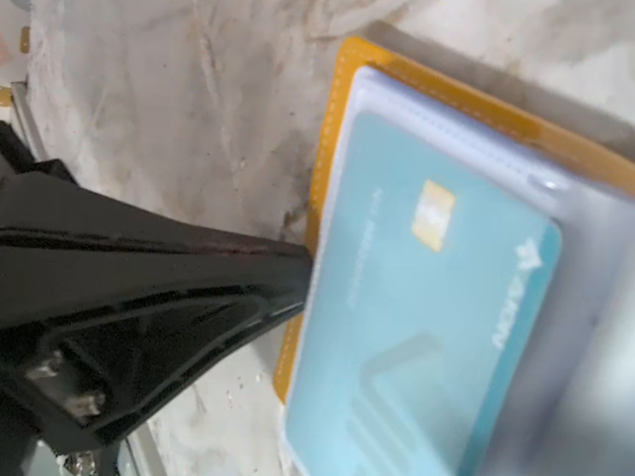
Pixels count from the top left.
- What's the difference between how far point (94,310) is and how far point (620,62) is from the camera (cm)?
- 5.0 cm
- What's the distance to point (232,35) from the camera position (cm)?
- 19.8 cm
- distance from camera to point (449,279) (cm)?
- 10.2 cm
